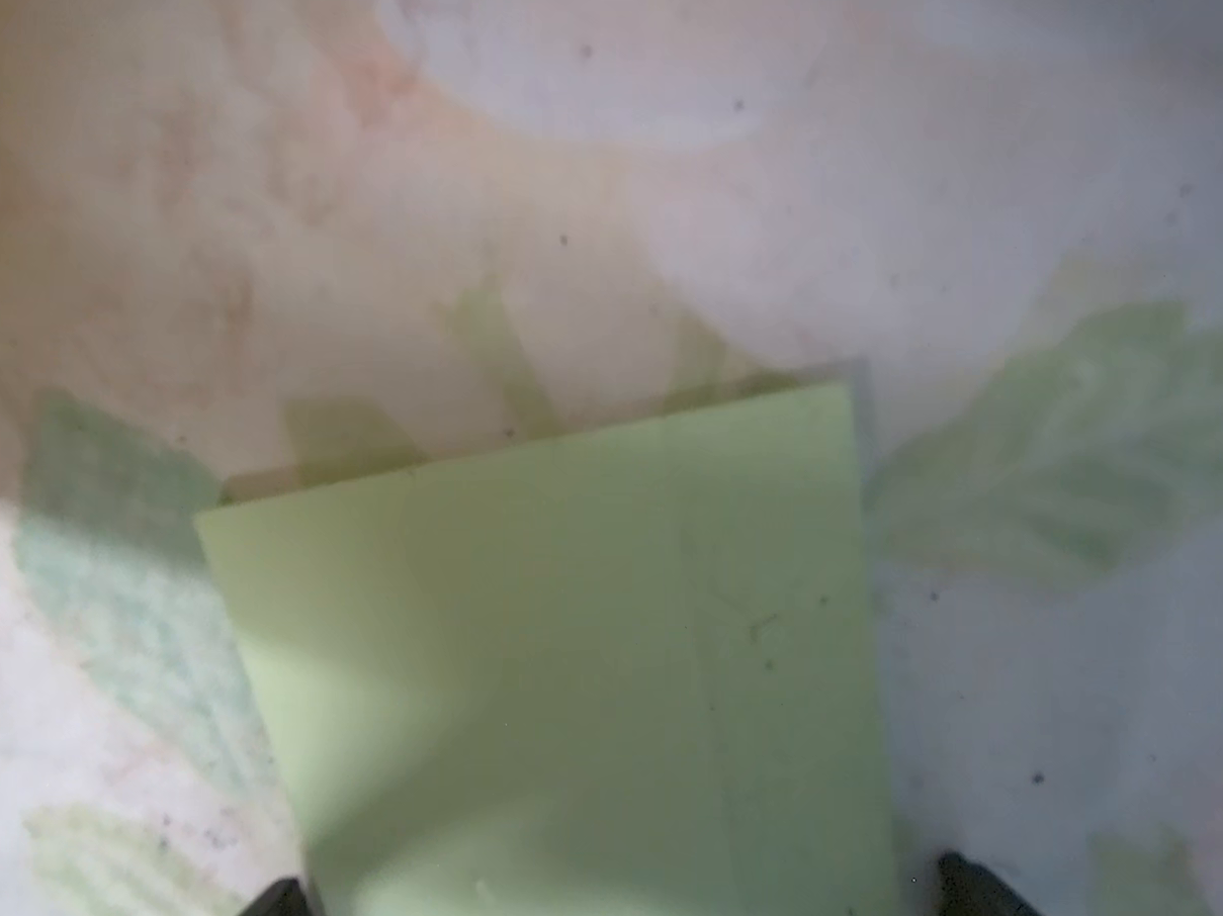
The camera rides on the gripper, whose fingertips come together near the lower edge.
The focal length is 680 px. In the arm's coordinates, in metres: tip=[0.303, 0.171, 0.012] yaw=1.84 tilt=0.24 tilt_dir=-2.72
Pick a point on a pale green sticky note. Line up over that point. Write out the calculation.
Pale green sticky note: at (576, 702)
Going straight down, the gripper lands at: (615, 896)
Offset right in the image ≈ -0.006 m
Offset up in the image ≈ 0.029 m
Image right, in the arm's axes = (cos(yaw), sin(yaw)) = (cos(1.84), sin(1.84)) = (-0.266, 0.964)
Image up, in the arm's axes = (-sin(yaw), cos(yaw)) = (-0.964, -0.266)
Move = offset right * image right + offset up * image up = -0.006 * (-0.266, 0.964) + 0.029 * (-0.964, -0.266) = (-0.026, -0.013) m
Goal = tip + move = (0.303, 0.171) + (-0.026, -0.013) = (0.277, 0.158) m
Length of the move = sqrt((-0.026)^2 + (-0.013)^2) = 0.029 m
Already lined up (within 0.02 m)? 0.029 >= 0.02, so no
